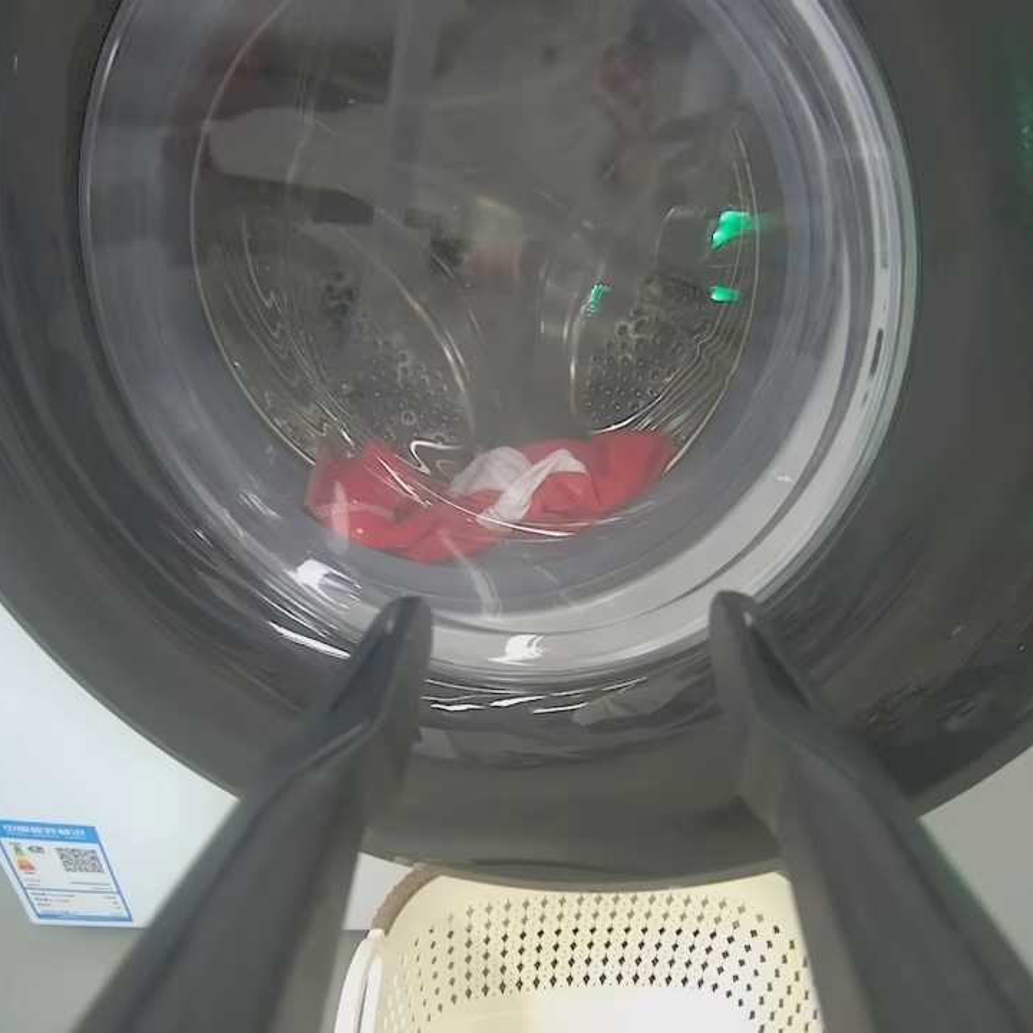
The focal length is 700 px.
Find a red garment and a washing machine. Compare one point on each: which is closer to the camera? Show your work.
Red garment: pixel (379, 504), depth ~ 38.9 cm
Washing machine: pixel (264, 281), depth ~ 34.2 cm
Comparison: 34.2 < 38.9
Closer: washing machine
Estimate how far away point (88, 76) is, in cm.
24.9
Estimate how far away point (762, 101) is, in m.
0.28
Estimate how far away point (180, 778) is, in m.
0.42
